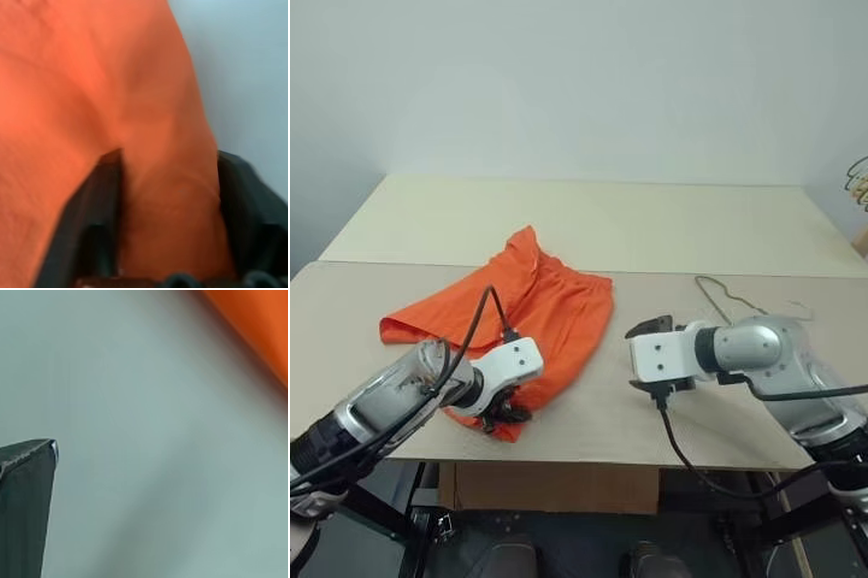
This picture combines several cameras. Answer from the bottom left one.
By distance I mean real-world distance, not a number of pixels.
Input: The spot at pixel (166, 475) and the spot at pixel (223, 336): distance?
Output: Approximately 5.0 cm.
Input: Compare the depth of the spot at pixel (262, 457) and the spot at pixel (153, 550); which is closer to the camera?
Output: The spot at pixel (153, 550).
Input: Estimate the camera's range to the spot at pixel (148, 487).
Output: Approximately 14.9 cm.
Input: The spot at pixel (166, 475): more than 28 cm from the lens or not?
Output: Nope.
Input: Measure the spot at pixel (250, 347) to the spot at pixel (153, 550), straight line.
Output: Approximately 7.4 cm.
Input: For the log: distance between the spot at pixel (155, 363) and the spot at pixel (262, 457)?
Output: Approximately 4.8 cm.
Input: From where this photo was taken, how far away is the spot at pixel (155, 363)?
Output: Approximately 15.8 cm.
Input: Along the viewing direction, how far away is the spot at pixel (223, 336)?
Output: Approximately 17.3 cm.
